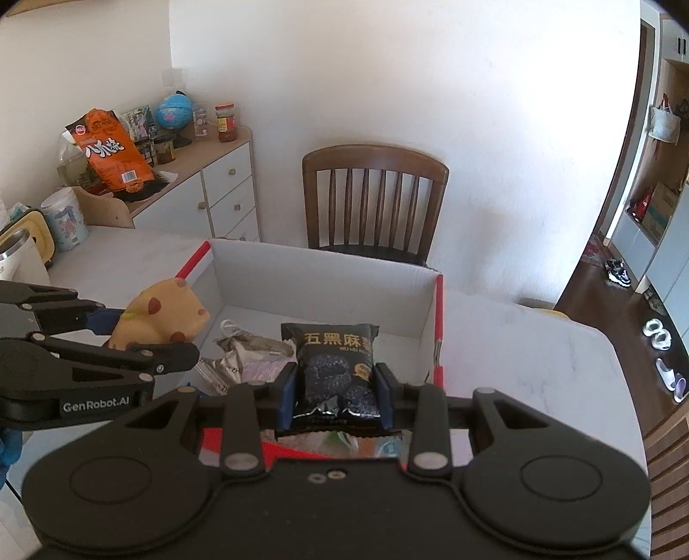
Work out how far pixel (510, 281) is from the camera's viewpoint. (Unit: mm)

1122

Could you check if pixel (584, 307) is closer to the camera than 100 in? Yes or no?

yes

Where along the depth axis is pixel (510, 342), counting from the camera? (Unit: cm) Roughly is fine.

39

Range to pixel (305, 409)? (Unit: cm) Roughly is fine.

11

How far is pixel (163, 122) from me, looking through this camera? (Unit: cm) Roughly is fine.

88

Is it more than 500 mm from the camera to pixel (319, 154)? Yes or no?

yes

